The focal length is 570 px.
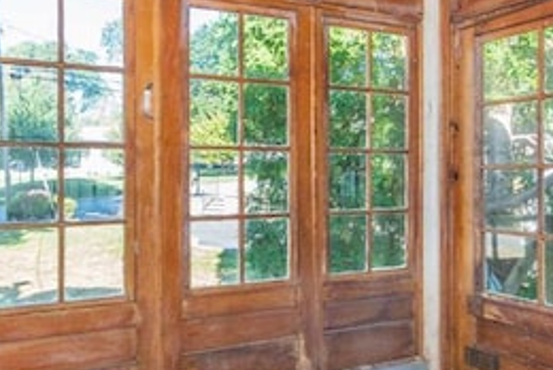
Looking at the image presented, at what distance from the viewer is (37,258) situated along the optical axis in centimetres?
243

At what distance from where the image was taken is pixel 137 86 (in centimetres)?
269

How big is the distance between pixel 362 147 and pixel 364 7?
32.5 inches

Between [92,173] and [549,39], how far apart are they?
96.6 inches

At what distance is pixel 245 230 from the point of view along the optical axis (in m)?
3.07

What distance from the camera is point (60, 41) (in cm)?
247

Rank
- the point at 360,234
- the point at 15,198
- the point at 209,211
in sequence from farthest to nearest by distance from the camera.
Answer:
the point at 360,234
the point at 209,211
the point at 15,198

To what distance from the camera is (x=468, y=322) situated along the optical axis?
11.9 feet

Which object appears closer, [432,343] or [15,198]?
[15,198]

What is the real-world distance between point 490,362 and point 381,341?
586mm

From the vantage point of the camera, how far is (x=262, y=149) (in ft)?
10.3

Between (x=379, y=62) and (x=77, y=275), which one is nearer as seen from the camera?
(x=77, y=275)

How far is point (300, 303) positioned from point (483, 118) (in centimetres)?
152

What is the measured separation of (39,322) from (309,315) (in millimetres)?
1499

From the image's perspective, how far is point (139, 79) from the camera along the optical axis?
2695 mm

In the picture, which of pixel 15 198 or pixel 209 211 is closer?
pixel 15 198

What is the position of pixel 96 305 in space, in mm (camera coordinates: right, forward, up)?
(-857, 2581, -563)

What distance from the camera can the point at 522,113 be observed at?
336 centimetres

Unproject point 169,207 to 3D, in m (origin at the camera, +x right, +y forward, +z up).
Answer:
(-0.55, 2.78, -0.11)

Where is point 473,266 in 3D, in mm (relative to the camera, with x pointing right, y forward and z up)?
(1110, 3590, -477)

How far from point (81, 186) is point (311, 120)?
4.46 feet

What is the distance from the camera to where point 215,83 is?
296 centimetres

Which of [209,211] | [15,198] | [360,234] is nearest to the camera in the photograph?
[15,198]
